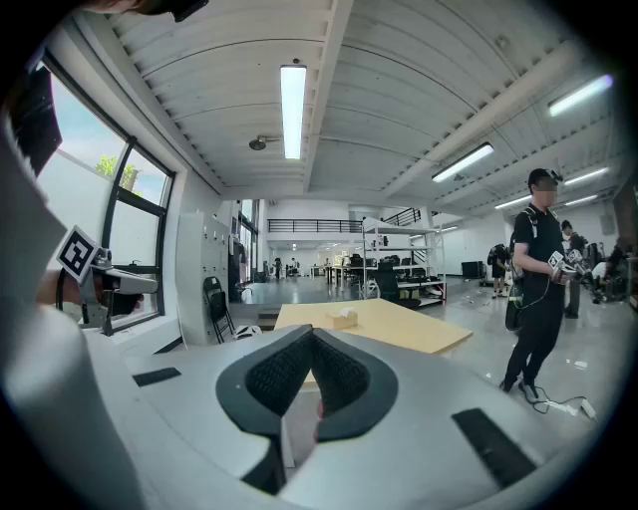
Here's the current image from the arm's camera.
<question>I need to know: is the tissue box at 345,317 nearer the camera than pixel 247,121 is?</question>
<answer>Yes</answer>
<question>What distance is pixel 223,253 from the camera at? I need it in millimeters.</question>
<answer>2312</answer>
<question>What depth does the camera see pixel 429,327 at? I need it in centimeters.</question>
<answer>67.6</answer>
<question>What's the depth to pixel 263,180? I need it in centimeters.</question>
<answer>276.4</answer>
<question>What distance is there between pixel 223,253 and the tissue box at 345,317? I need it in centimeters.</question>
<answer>233.2</answer>
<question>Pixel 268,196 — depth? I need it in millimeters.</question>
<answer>2933</answer>
